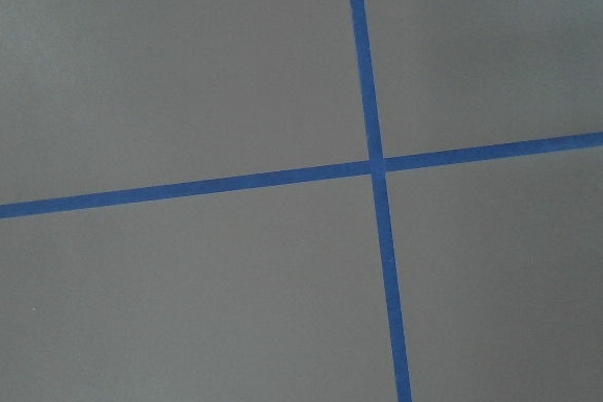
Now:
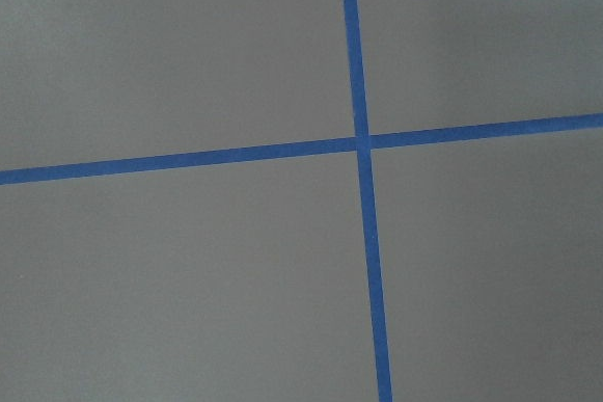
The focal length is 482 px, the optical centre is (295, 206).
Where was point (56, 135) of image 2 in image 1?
[67, 166]
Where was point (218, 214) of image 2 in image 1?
[233, 241]
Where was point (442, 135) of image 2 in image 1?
[457, 156]
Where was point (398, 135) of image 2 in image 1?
[412, 157]
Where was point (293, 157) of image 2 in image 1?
[307, 182]
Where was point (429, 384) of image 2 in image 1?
out of view
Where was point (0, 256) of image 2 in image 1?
[12, 289]
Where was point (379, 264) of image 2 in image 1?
[397, 288]
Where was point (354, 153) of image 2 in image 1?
[369, 176]
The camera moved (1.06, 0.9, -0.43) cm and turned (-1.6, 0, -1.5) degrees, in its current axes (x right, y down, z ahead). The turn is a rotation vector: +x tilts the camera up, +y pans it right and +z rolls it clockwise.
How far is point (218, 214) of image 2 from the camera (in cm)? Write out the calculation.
Match in image 1: (233, 241)
Lens distortion: small
Corrected for the turn = (233, 241) rotated by (1.6, 0, 1.5) degrees = (232, 226)
Shift in x = 232 - 218 = 14 px
Pixels from centre = 232 - 295 = -63 px
Depth = (focal length · move right - pixels from centre · move ahead) / shift = (482 · 1.06 - (-63) · (-0.43)) / 14 = (510.92 - 27.09) / 14 = 483.83 / 14 = 34.6 cm
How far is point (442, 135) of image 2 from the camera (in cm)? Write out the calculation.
Match in image 1: (457, 156)
Lens distortion: small
Corrected for the turn = (457, 156) rotated by (1.6, 0, 1.5) degrees = (459, 147)
Shift in x = 459 - 442 = 17 px
Pixels from centre = 459 - 295 = 164 px
Depth = (focal length · move right - pixels from centre · move ahead) / shift = (482 · 1.06 - 164 · (-0.43)) / 17 = (510.92 - (-70.52)) / 17 = 581.44 / 17 = 34.2 cm
